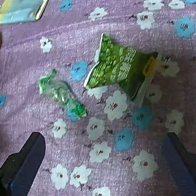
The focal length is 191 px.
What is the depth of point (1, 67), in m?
0.252
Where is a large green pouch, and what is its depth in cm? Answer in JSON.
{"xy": [124, 70], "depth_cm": 15.6}
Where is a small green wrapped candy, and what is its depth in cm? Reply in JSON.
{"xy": [63, 95], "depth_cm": 18.9}
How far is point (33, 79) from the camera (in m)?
0.222
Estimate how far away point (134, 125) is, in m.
0.170
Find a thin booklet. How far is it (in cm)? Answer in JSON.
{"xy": [26, 1], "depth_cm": 26.4}
